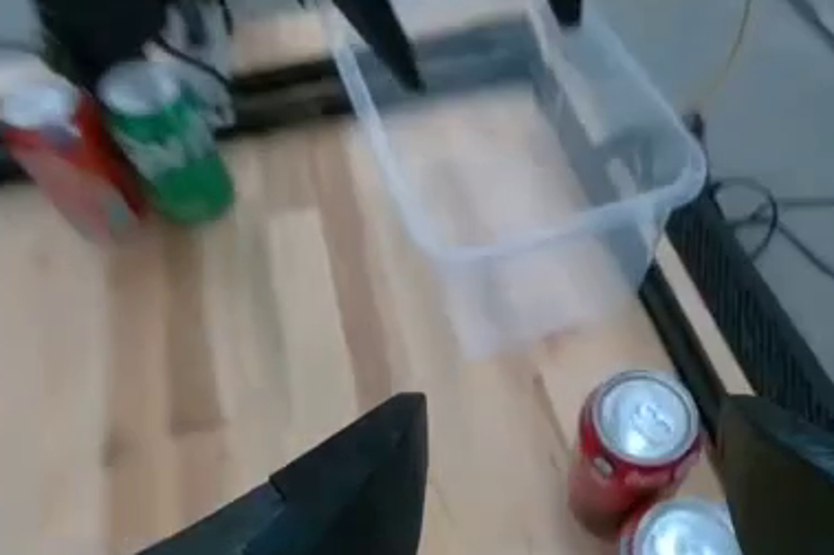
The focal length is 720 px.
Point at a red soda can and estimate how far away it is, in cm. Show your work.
Position in the image: (60, 144)
Endpoints: (30, 86), (114, 236)
Apparent size = √((114 − 30)² + (236 − 86)²) = 172 px
Physical size ≈ 12.6 cm
Distance from the camera = focal length × physical size ÷ apparent size = 720 × 12.6 ÷ 172 = 52.7 cm
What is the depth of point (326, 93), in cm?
68.1
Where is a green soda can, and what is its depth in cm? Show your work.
Position in the image: (161, 133)
Endpoints: (133, 61), (197, 221)
Apparent size = √((197 − 133)² + (221 − 61)²) = 172 px
Physical size ≈ 12.9 cm
Distance from the camera = focal length × physical size ÷ apparent size = 720 × 12.9 ÷ 172 = 54.0 cm
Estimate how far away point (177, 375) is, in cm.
52.2
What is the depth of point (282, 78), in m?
0.69
